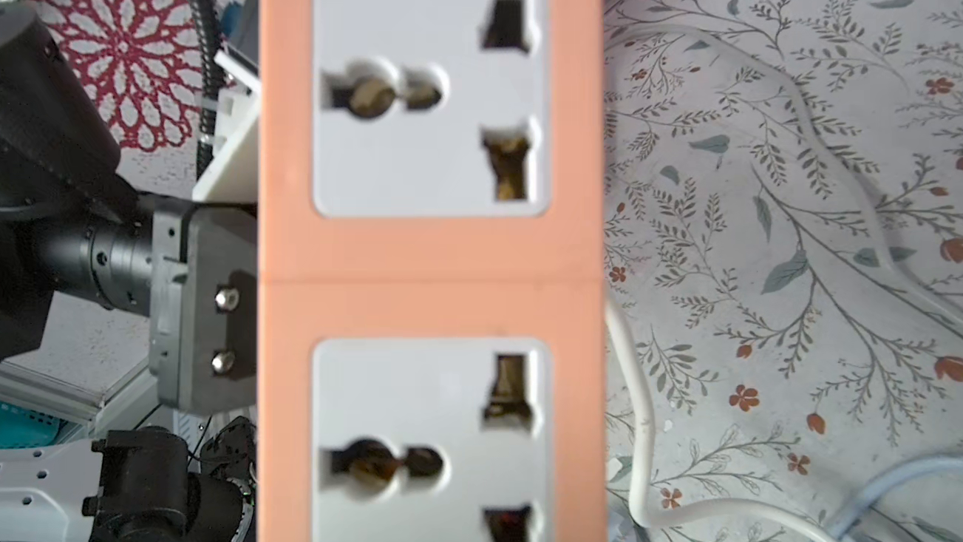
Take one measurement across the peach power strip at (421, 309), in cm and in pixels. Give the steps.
Actual size: about 5.0 cm
Edge pixels: (260, 309), (601, 309)
Size in pixels = 601 - 260 = 341 px
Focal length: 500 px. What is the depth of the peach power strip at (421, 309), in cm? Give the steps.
Depth = focal length * actual size / size in pixels = 500 * 5.0 / 341 = 7.3 cm
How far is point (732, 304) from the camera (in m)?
0.36
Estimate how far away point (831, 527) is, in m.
0.28
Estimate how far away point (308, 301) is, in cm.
7.2
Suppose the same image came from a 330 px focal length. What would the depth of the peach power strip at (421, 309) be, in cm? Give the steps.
Depth = focal length * actual size / size in pixels = 330 * 5.0 / 341 = 4.8 cm
